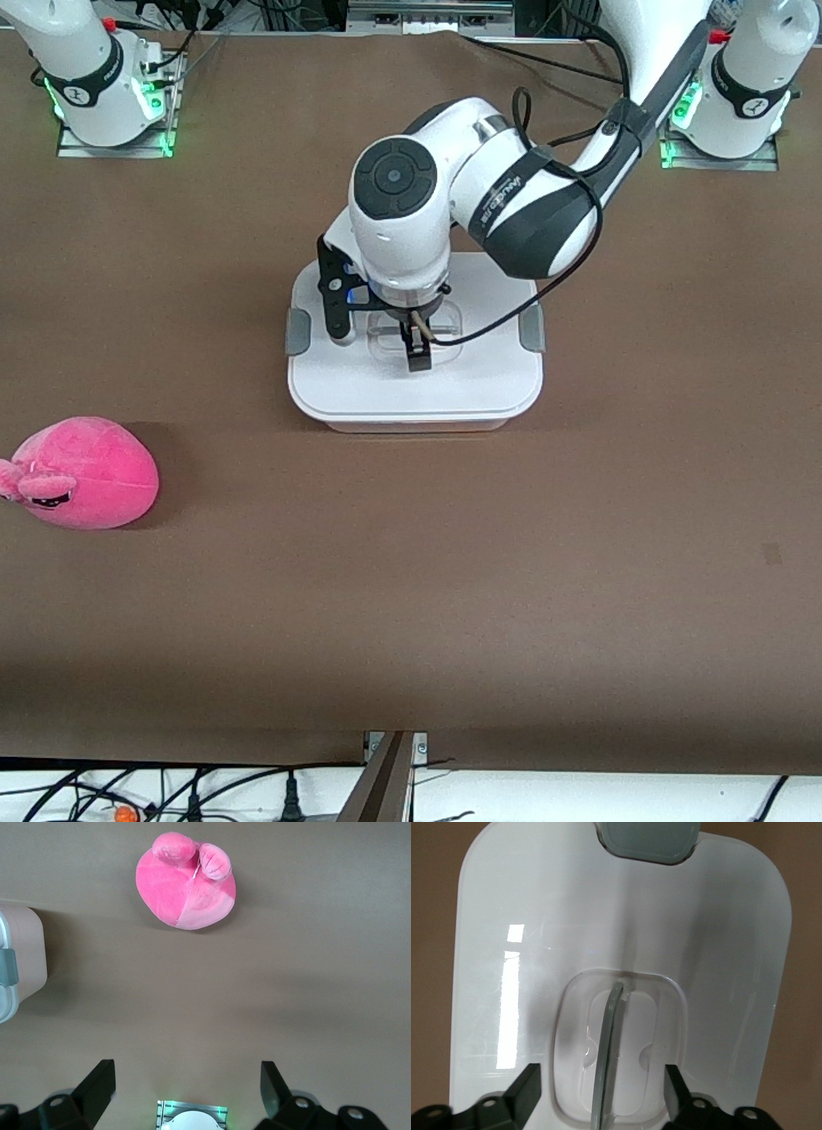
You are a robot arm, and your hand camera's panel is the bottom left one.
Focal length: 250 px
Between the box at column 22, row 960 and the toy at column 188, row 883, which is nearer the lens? The toy.
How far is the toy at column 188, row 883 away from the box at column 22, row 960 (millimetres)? 351 millimetres.
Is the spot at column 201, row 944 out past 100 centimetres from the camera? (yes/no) No.
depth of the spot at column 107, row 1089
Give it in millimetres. 141 millimetres.
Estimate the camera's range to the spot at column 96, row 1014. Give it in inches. 24.1 inches.
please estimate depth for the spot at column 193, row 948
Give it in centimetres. 56.3 centimetres.
